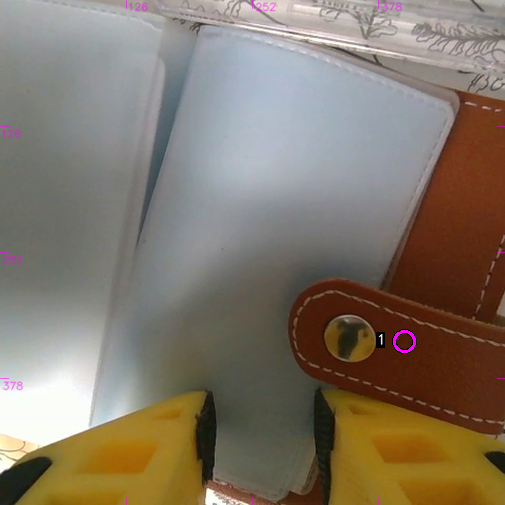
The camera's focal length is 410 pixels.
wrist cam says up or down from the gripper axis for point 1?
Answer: up
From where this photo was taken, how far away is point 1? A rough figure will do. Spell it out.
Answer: eight centimetres
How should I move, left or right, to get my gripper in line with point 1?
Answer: right
